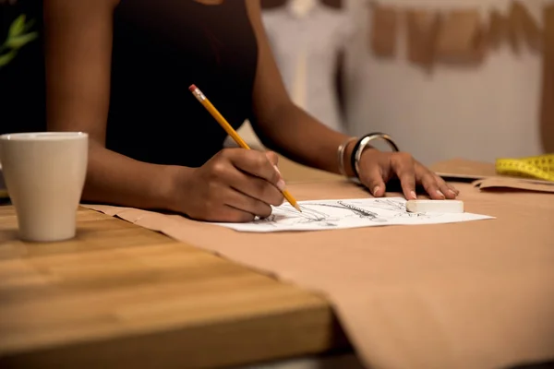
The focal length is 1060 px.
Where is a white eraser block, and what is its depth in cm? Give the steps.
Pixel: (435, 206)
Opposite edges: (406, 206), (463, 207)
Apparent size = √((463 − 406)² + (207 − 206)²) = 57 px
Physical size ≈ 6.1 cm
Depth = focal length × physical size ÷ apparent size = 1060 × 6.1 ÷ 57 = 113.4 cm
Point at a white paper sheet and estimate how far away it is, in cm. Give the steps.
Pixel: (348, 217)
Opposite edges: (221, 225), (492, 217)
Apparent size = √((492 − 221)² + (225 − 217)²) = 271 px
Physical size ≈ 28.4 cm
Depth = focal length × physical size ÷ apparent size = 1060 × 28.4 ÷ 271 = 111.1 cm
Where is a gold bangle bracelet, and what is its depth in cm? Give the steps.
Pixel: (365, 146)
Opposite edges: (352, 160), (389, 136)
Apparent size = √((389 − 352)² + (160 − 136)²) = 44 px
Physical size ≈ 5.9 cm
Depth = focal length × physical size ÷ apparent size = 1060 × 5.9 ÷ 44 = 142.1 cm
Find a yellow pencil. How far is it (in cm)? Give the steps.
Pixel: (232, 132)
Opposite edges: (190, 86), (301, 211)
Apparent size = √((301 − 190)² + (211 − 86)²) = 167 px
Physical size ≈ 17.9 cm
Depth = focal length × physical size ÷ apparent size = 1060 × 17.9 ÷ 167 = 113.6 cm
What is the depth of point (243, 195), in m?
1.078
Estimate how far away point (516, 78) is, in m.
2.084
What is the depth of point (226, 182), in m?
1.087
